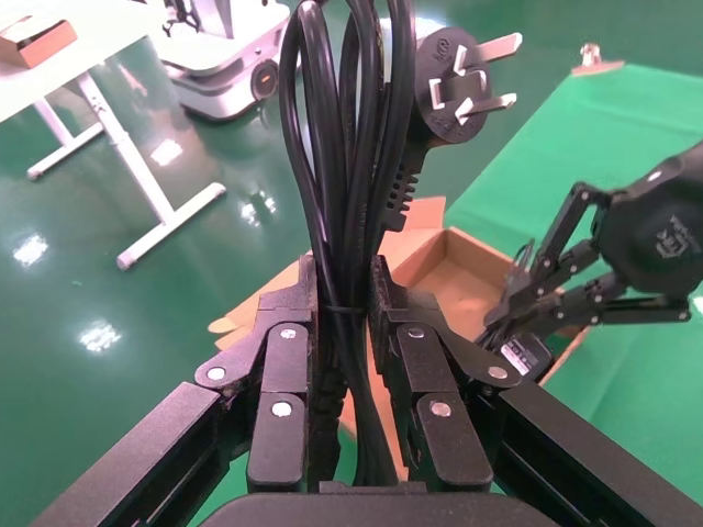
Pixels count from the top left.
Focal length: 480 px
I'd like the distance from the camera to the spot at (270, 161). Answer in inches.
roughly 76.7 inches
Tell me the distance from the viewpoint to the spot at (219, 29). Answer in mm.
roughly 2029 millimetres
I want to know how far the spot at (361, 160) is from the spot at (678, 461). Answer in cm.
roughly 44.4 centimetres
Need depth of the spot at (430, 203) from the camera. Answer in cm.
roughly 60.0 centimetres
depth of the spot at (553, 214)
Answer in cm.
roughly 61.3 centimetres
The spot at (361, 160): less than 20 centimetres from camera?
yep
